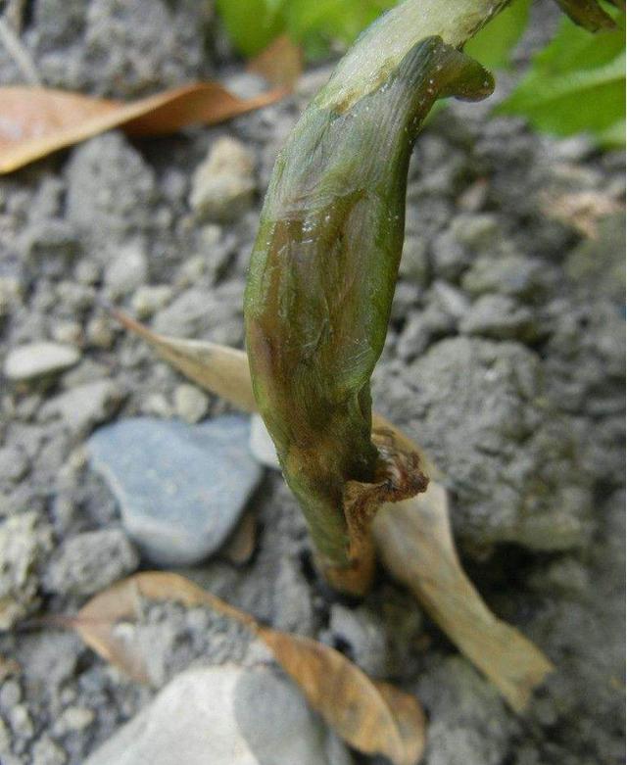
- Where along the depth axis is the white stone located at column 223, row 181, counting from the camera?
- Approximately 0.217 m.
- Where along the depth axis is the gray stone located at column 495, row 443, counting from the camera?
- Approximately 0.184 m.
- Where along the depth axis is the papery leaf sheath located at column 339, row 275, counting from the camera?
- Approximately 0.124 m.
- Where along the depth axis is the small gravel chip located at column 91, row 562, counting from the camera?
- Approximately 0.177 m.
